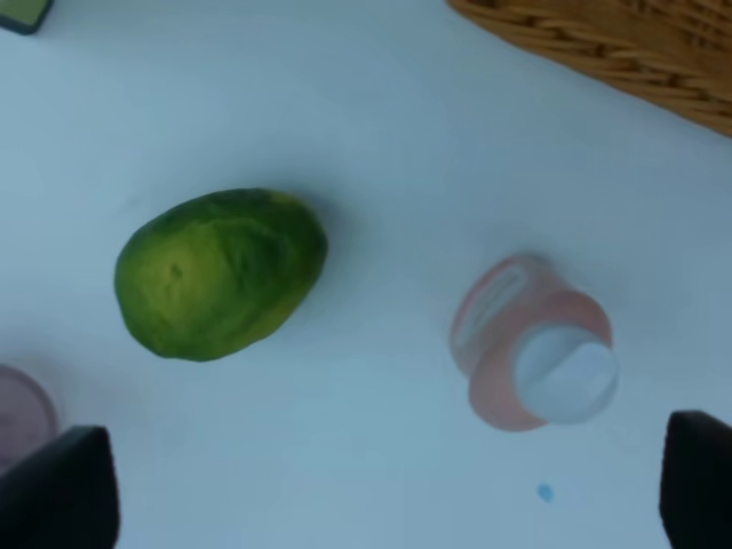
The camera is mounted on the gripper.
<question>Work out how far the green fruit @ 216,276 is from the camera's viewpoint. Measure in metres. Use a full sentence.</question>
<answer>The distance from the camera to the green fruit @ 216,276 is 0.247 m.</answer>
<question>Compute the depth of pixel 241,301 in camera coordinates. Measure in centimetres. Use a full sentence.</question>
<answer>From where the picture was taken, pixel 241,301 is about 24.9 cm away.</answer>
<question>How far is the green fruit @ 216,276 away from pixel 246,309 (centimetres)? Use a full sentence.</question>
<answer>Between the green fruit @ 216,276 and pixel 246,309, the distance is 1.6 cm.</answer>
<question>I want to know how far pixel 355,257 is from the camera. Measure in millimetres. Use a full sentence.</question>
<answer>The z-distance from the camera to pixel 355,257 is 292 mm.</answer>
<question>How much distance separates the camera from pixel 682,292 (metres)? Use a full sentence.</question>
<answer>Pixel 682,292 sits 0.288 m from the camera.</answer>
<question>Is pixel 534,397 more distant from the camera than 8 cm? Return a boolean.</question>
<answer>True</answer>
